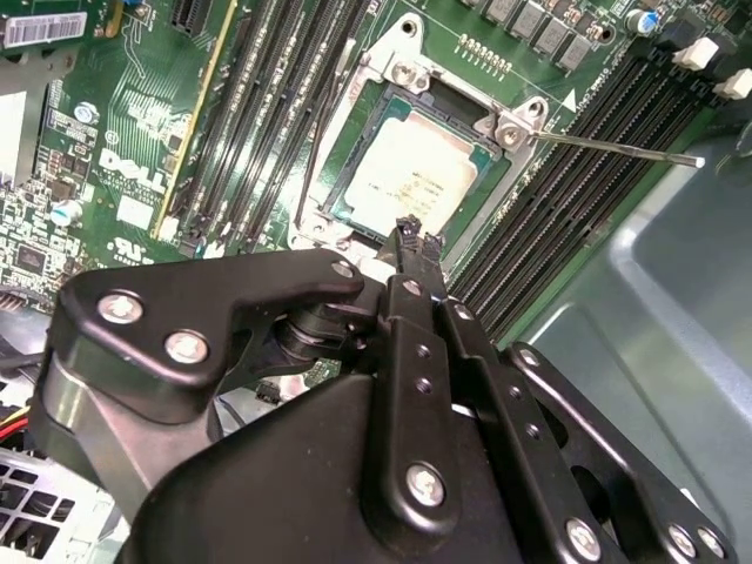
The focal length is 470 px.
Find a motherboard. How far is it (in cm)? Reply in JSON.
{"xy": [213, 128], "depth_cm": 17.3}
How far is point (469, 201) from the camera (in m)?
0.193
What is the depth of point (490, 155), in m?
0.180
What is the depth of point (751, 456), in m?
0.122
